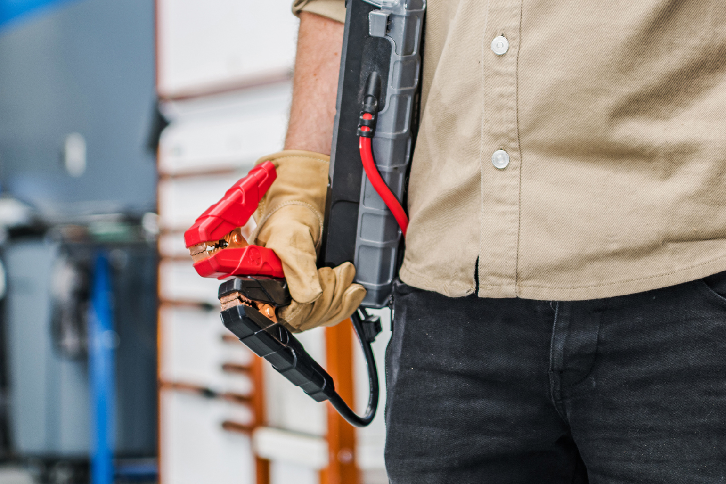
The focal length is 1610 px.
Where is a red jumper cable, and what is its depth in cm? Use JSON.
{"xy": [370, 153], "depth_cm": 143.8}
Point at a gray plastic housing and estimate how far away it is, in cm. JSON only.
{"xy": [395, 121], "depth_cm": 144.5}
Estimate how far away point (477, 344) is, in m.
1.335
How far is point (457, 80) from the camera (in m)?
1.385
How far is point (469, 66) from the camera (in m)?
1.375
